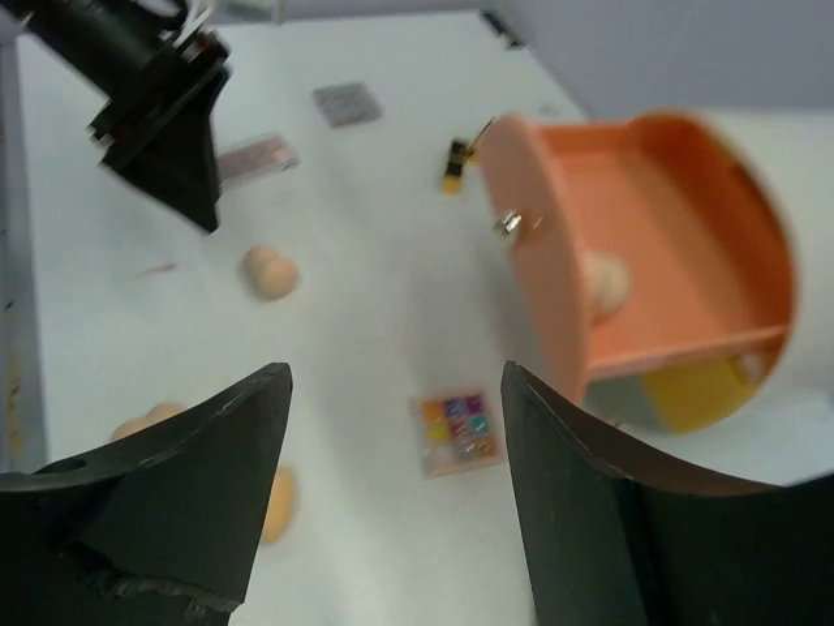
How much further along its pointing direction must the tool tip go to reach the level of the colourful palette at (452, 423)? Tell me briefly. The colourful palette at (452, 423) is 0.129 m ahead.
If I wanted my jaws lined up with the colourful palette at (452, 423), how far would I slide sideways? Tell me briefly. My estimate is 0.036 m to the right.
